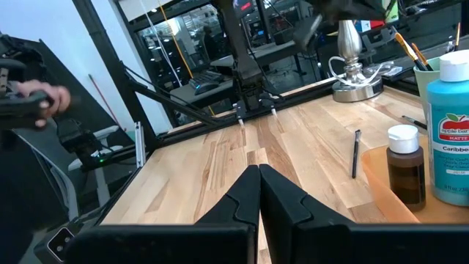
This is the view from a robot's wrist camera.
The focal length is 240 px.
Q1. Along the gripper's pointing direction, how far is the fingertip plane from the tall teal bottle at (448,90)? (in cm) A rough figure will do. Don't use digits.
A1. twelve centimetres

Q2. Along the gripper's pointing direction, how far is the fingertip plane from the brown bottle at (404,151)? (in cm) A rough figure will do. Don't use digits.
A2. thirteen centimetres

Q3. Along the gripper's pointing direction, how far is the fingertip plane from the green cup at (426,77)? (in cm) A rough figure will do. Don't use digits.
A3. twenty-seven centimetres

